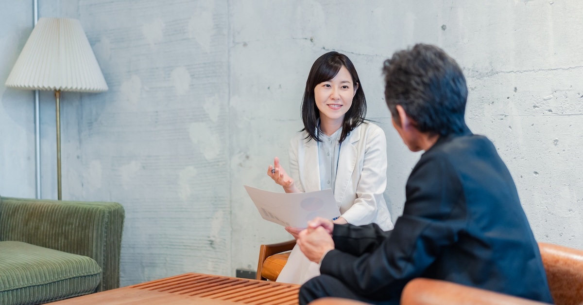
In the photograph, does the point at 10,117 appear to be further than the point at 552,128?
Yes

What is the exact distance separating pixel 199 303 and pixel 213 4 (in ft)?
6.66

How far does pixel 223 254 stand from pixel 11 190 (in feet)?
4.82

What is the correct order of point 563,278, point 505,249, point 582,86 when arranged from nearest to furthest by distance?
point 505,249 < point 563,278 < point 582,86

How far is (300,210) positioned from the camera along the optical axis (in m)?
1.99

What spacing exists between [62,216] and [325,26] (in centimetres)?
166

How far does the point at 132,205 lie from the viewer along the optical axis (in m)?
3.45

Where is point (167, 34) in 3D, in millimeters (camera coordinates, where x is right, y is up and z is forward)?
(-763, 723, 3303)

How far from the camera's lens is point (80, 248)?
2617 mm

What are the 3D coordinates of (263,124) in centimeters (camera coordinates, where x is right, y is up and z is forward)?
(-16, 16, 304)

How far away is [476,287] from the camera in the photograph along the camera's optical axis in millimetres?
1120

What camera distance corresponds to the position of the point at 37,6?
3549 mm

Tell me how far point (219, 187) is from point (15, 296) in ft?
4.14

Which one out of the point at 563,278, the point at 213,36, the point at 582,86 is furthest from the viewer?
the point at 213,36

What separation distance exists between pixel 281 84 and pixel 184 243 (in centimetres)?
116

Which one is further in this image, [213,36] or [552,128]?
[213,36]

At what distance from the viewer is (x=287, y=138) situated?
2992 mm

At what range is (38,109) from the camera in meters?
3.57

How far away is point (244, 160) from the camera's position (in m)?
3.11

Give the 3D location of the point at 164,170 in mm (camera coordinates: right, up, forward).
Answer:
(-787, -112, 3342)

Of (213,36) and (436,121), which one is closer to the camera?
(436,121)

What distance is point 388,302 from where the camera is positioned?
121 cm

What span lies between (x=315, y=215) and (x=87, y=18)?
238 cm
